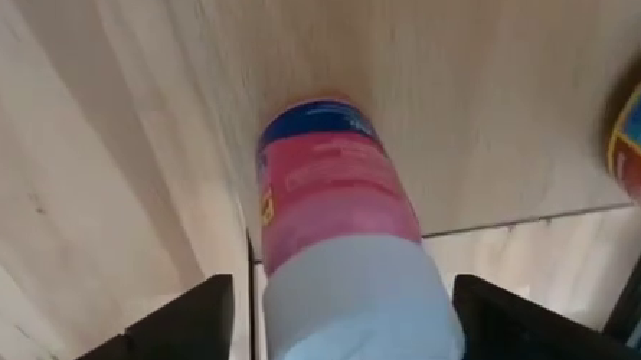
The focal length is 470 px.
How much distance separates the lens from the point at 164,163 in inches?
7.58

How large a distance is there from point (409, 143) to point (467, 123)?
19 mm

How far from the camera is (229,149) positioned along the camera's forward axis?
0.147 meters

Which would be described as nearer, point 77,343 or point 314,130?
point 314,130

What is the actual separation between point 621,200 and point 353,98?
0.119m

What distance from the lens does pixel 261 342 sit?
0.893ft

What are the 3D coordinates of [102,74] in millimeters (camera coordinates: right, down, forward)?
(-78, -38, 168)

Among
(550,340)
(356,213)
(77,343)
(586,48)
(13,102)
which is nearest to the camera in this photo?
(550,340)

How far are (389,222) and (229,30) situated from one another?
0.221 feet

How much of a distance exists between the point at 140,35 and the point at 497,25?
0.115 m

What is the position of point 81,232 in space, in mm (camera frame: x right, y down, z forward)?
(-109, 24, 208)

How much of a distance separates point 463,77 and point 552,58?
0.027 m

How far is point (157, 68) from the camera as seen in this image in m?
0.169

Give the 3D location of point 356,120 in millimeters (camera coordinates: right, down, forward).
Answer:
(10, -16, 128)

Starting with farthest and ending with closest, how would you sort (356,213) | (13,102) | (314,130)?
(13,102) → (314,130) → (356,213)

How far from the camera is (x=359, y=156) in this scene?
11.0 cm

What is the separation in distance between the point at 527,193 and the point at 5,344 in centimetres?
27.6

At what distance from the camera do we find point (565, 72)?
0.477 ft

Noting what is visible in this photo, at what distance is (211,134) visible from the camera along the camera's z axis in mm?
188

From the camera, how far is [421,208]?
6.72 inches

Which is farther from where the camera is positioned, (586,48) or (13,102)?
(13,102)

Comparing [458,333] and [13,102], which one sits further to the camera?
[13,102]

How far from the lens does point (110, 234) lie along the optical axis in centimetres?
21.1
